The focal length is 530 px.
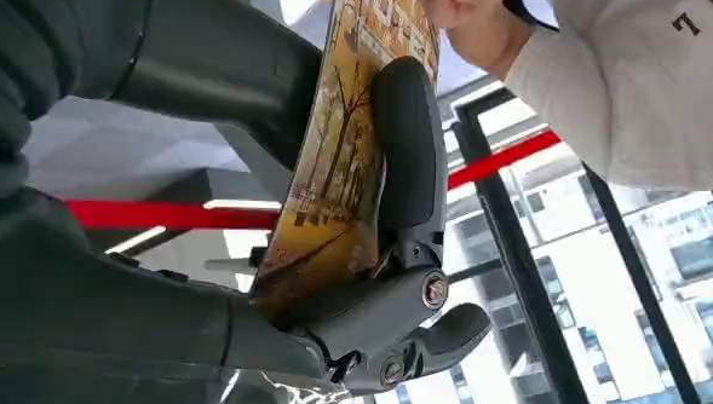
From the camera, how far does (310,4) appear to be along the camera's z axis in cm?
184.9

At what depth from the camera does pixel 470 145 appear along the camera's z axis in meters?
3.490

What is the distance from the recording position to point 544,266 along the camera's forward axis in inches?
132.19

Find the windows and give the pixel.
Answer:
(656, 352)

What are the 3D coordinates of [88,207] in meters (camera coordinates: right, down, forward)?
(-0.434, 0.008, 0.885)

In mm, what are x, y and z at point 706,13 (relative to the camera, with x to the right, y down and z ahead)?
(432, -232, 604)

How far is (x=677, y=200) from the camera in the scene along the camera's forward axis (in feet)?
10.127

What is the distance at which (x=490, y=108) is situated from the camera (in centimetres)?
345.3

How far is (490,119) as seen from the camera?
352.0 centimetres

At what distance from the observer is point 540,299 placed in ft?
10.884

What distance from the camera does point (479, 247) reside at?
3.532 m

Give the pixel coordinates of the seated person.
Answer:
[656,47]
